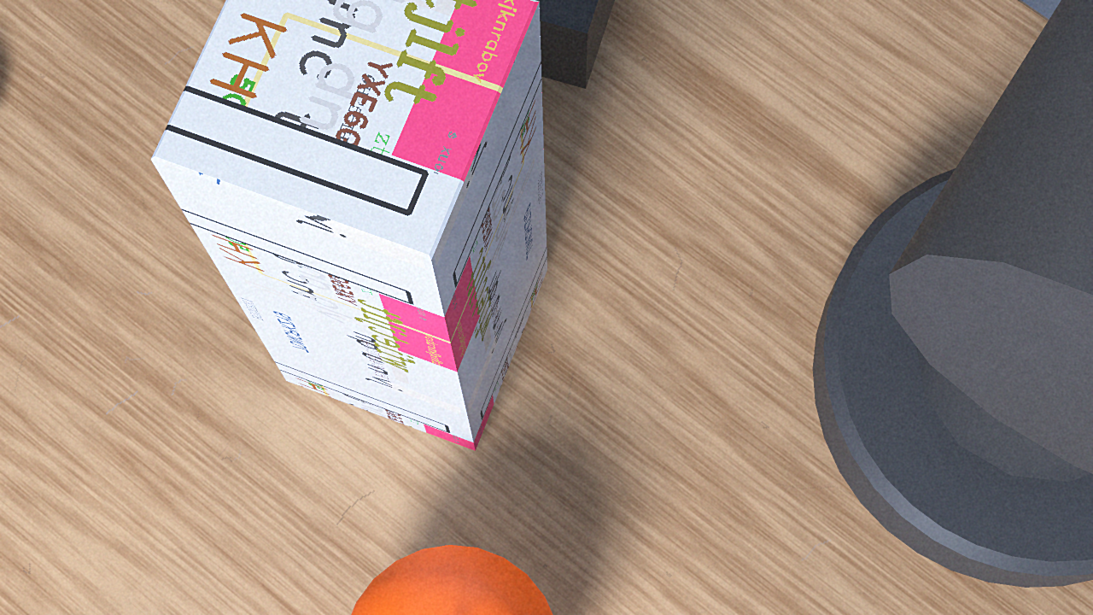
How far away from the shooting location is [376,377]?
1.806 feet

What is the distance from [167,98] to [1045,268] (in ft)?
1.20

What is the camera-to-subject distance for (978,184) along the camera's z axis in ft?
1.34

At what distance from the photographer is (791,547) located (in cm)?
59.4

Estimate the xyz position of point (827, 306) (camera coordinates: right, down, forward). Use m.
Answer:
(0.095, 0.000, 0.597)

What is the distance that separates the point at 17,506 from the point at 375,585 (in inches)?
5.50

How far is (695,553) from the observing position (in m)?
0.59

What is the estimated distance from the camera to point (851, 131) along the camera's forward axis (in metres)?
0.64

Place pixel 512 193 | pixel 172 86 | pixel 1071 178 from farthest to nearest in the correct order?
pixel 172 86
pixel 512 193
pixel 1071 178

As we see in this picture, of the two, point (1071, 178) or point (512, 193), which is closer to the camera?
point (1071, 178)

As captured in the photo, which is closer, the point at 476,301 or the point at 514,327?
the point at 476,301

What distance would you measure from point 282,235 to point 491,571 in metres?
0.15

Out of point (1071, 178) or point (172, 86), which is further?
point (172, 86)

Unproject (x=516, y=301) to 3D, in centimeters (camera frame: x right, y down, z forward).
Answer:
(-1.0, -0.2, 57.1)

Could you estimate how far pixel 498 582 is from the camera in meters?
0.54

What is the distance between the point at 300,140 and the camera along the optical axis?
0.41 meters

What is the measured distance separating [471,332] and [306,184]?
106mm

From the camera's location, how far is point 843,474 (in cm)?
59.5

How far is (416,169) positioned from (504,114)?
32 mm

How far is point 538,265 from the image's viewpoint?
59.3cm

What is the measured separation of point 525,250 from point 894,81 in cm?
17.4

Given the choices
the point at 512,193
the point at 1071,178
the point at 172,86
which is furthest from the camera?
the point at 172,86

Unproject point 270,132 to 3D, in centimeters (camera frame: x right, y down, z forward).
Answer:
(-6.4, -4.1, 41.2)
